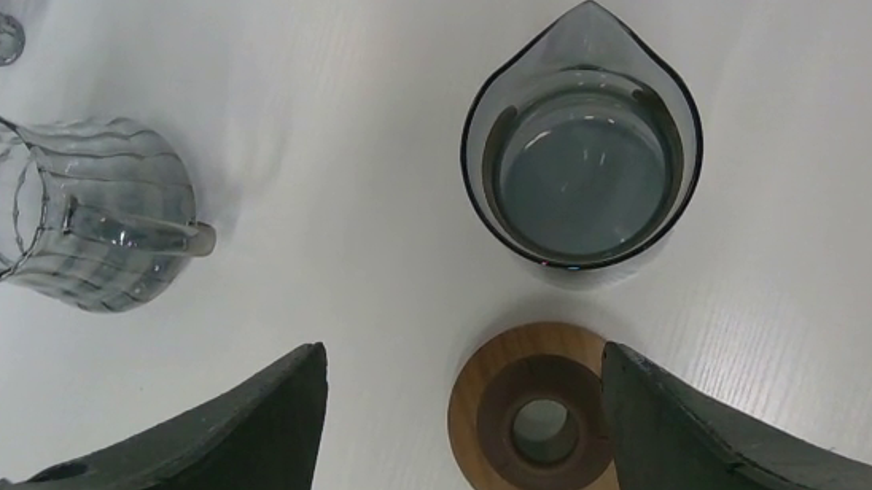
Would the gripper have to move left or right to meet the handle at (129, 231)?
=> Left
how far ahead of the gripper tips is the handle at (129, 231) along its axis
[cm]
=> 12.2 cm
